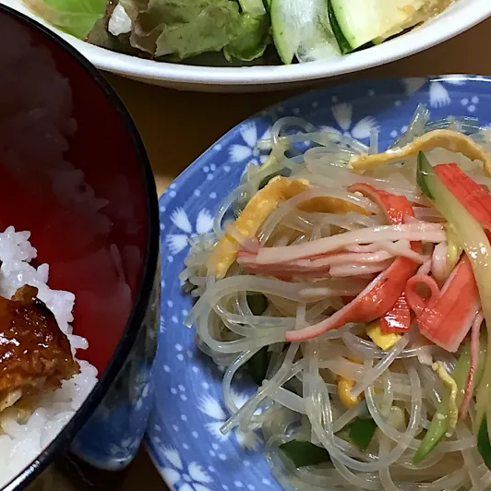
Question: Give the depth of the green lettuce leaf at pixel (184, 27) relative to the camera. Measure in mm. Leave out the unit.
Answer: 366

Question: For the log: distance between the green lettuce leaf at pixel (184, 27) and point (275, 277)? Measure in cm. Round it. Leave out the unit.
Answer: 8

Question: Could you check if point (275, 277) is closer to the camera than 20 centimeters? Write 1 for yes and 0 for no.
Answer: 0

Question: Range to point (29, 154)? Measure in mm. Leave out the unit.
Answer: 331

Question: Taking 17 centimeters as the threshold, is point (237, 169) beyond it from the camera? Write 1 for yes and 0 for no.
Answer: 1

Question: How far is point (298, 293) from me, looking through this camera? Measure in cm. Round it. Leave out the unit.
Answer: 32

